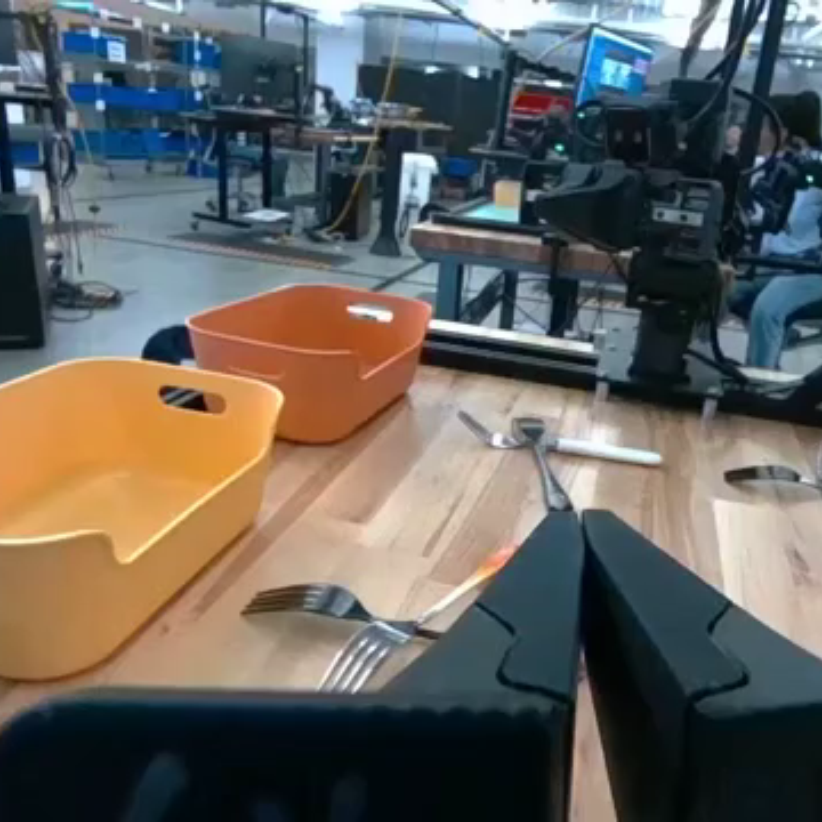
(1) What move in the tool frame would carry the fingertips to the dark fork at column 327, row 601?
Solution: 11.2 cm left, 16.9 cm down, 23.7 cm forward
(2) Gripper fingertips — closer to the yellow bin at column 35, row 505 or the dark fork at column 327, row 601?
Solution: the dark fork
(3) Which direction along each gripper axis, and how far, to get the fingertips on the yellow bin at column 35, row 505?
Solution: 29.0 cm left, 13.7 cm down, 28.4 cm forward
